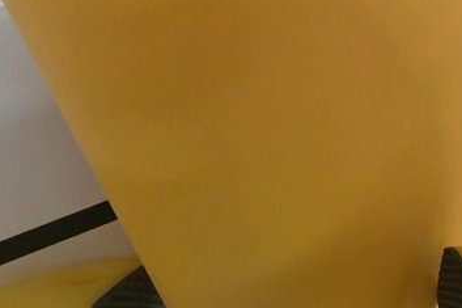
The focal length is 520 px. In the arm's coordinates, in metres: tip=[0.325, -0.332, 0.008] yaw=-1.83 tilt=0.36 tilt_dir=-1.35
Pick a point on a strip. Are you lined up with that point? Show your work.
Strip: pixel (292, 52)
Where the gripper would land: (297, 269)
Gap right in the picture ~ -0.002 m
Gap up in the picture ~ 0.041 m
Picture right, in the arm's axes = (cos(yaw), sin(yaw)) = (cos(-1.83), sin(-1.83)) = (-0.256, -0.967)
Picture up, in the arm's axes = (-sin(yaw), cos(yaw)) = (0.967, -0.256)
Move = gap right * picture right + gap up * picture up = -0.002 * (-0.256, -0.967) + 0.041 * (0.967, -0.256) = (0.040, -0.009) m
Target = tip + move = (0.325, -0.332) + (0.040, -0.009) = (0.365, -0.341) m
Distance to move = sqrt(0.040**2 + (-0.009)**2) = 0.041 m
Lined up (within 0.02 m)? 0.041 >= 0.02, so no
